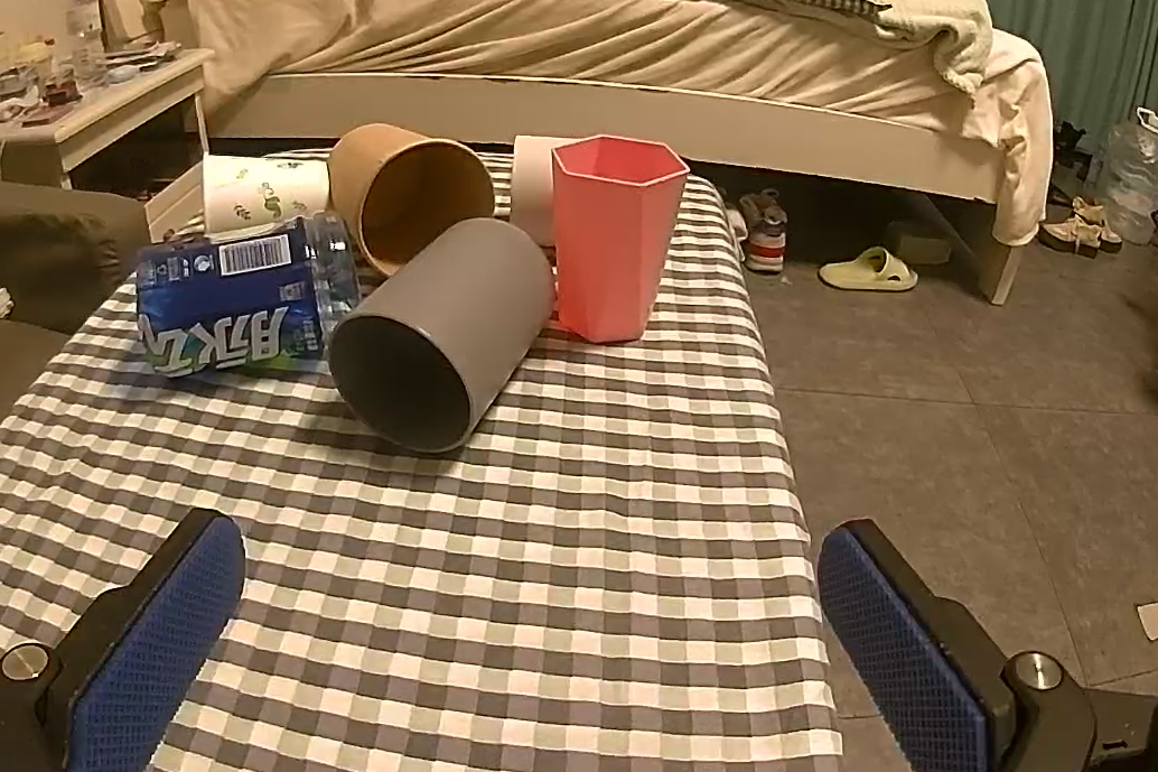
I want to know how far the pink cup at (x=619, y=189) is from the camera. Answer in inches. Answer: It's roughly 12.3 inches from the lens.
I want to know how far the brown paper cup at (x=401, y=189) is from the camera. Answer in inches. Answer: It's roughly 17.4 inches from the lens.
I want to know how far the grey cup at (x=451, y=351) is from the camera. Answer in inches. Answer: It's roughly 10.2 inches from the lens.
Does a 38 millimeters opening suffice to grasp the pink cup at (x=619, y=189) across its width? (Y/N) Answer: N
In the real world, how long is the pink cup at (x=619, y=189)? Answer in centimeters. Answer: Best guess, 10.8 centimeters.
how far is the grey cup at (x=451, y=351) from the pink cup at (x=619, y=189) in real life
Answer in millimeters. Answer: Just about 112 millimeters.
